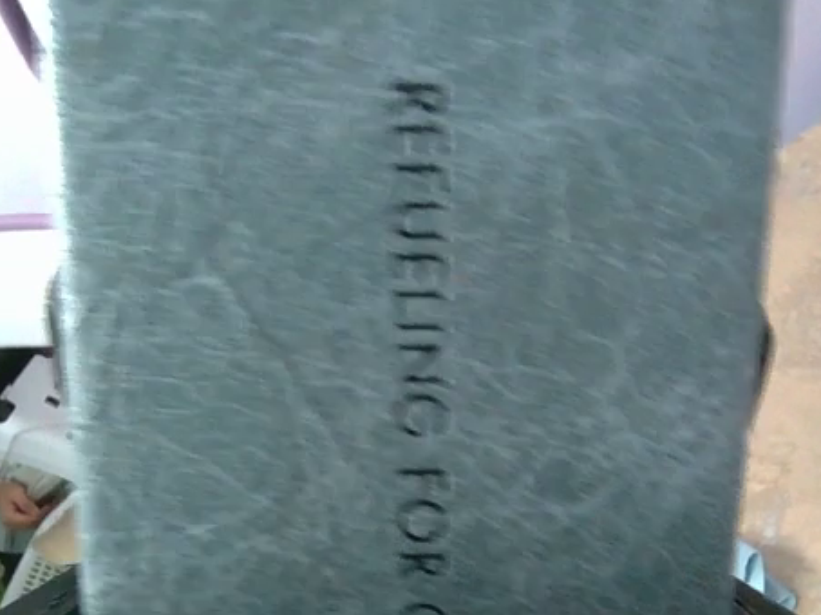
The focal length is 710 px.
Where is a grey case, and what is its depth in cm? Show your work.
Location: (418, 185)
Endpoints: (69, 358), (754, 358)
Apparent size = 754 - 69 = 685 px
True size ≈ 7.2 cm
Distance from the camera = focal length * true size / apparent size = 710 * 7.2 / 685 = 7.5 cm
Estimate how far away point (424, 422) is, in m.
0.076
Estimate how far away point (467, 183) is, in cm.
7.2
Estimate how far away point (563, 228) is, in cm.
7.3
